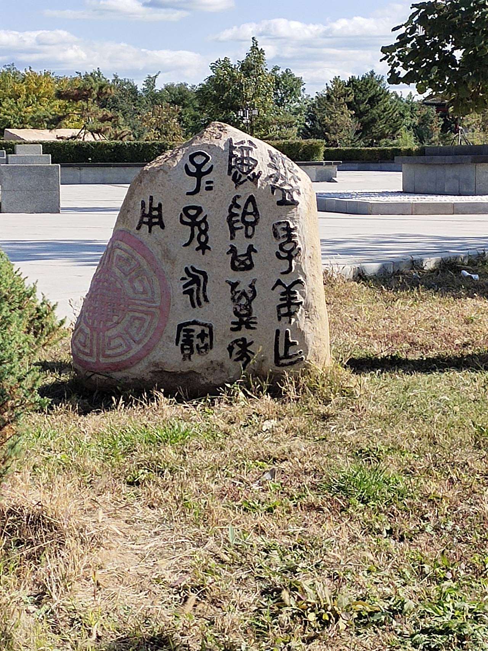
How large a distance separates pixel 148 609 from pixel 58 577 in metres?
0.30

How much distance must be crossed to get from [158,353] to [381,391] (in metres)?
1.20

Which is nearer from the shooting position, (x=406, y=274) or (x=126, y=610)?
(x=126, y=610)

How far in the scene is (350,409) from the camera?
4.34 metres

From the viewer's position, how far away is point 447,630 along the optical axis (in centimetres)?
250

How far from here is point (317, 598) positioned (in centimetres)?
264

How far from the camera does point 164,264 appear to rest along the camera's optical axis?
4.46 m

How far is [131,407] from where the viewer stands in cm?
437

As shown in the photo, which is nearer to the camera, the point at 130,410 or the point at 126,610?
the point at 126,610

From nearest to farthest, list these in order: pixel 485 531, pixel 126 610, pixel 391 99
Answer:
pixel 126 610, pixel 485 531, pixel 391 99

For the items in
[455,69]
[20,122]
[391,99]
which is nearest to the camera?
[455,69]

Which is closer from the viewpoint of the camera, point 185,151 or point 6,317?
point 6,317

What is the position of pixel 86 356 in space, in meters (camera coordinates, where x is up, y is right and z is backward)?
(-0.16, -0.83, -4.58)

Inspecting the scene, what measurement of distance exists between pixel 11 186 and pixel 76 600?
46.2ft

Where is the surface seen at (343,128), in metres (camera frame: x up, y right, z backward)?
(10.83, 5.48, -47.88)

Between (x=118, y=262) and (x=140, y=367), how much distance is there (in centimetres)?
56

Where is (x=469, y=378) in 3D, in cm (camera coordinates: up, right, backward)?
(-30, 127, -493)

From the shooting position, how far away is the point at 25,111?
141 feet

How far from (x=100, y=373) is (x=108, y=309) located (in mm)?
342

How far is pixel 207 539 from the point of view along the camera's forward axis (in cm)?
302

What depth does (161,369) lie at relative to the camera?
4492 mm

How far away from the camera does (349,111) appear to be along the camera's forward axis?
159ft

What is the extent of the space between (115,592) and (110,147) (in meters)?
29.4
